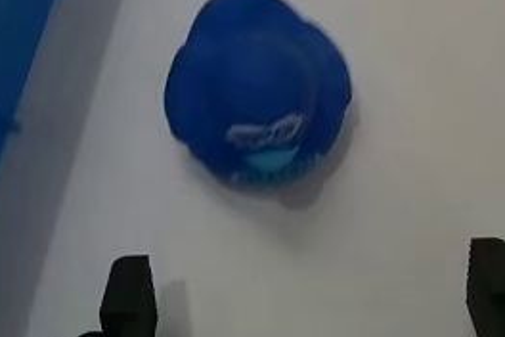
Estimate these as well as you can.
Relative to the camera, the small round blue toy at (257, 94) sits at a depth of 166 mm.
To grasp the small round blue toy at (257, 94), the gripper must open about 46 mm.
